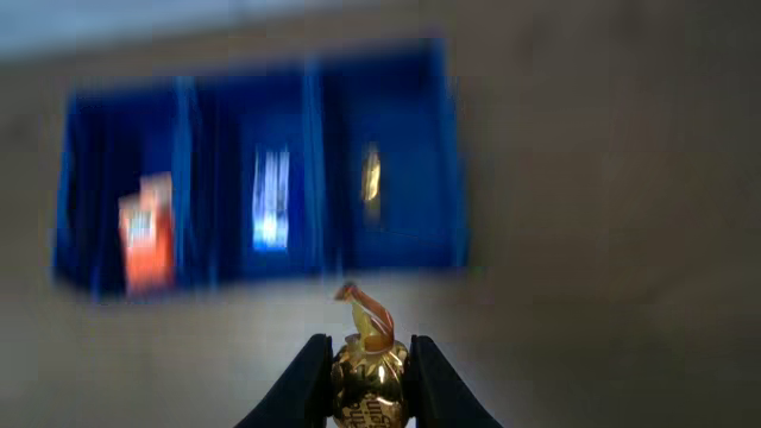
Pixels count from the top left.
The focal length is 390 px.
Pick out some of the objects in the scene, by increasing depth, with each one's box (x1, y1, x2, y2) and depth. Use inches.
1. orange packet: [120, 176, 174, 294]; 12.0 in
2. small gold object: [361, 144, 380, 222]; 13.6 in

